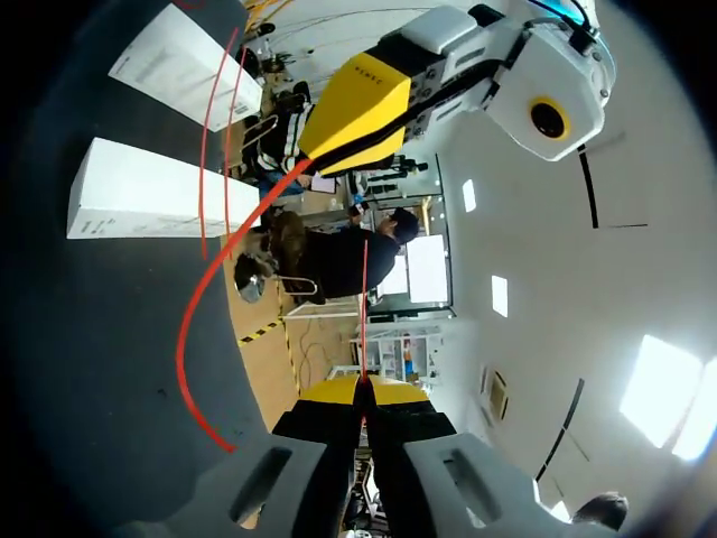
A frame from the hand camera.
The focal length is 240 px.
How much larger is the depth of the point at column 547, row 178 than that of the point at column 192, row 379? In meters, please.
It's 1.48 m farther away.
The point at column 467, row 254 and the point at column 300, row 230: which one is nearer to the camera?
It looks like the point at column 300, row 230 is nearer.
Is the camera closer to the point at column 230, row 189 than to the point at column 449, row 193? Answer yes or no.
yes
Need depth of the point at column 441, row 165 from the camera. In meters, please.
The point at column 441, row 165 sits about 4.70 m away.
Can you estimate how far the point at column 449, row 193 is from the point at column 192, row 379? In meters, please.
Close to 5.51 m.
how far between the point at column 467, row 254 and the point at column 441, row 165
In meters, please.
Approximately 2.09 m.
